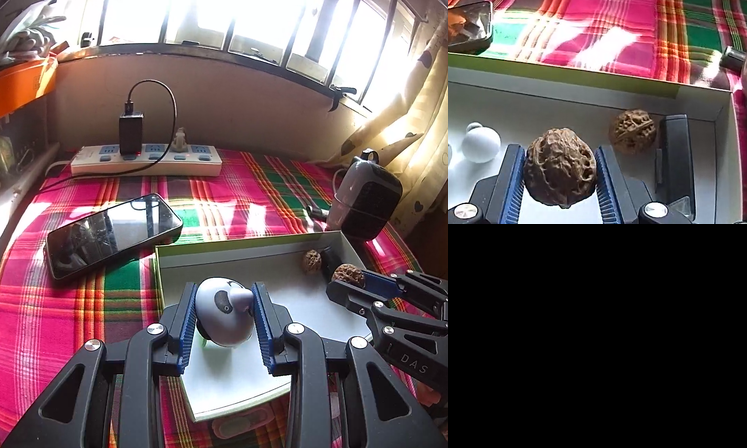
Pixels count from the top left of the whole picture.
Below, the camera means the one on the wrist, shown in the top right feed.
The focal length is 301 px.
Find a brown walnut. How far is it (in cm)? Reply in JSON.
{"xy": [560, 166], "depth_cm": 10.1}
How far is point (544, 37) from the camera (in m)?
0.277
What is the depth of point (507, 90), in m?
0.232
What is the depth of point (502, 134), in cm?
20.8
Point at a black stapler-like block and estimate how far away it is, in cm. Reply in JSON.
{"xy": [676, 160], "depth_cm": 15.6}
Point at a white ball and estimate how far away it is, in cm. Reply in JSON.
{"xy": [480, 141], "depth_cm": 18.0}
